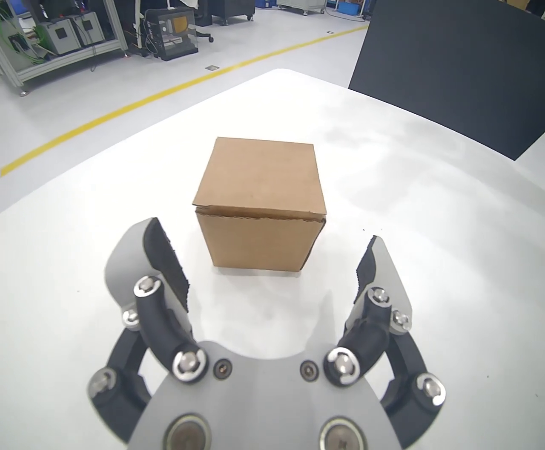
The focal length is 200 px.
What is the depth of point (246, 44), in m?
2.68
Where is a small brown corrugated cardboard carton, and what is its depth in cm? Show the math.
Location: (260, 210)
Endpoints: (194, 200), (325, 209)
Apparent size = √((325 − 194)² + (209 − 200)²) = 131 px
Real size ≈ 8.0 cm
Distance = focal length × real size / apparent size = 200 × 8.0 / 131 = 12.2 cm
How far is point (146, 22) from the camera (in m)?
1.97
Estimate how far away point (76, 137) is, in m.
1.34
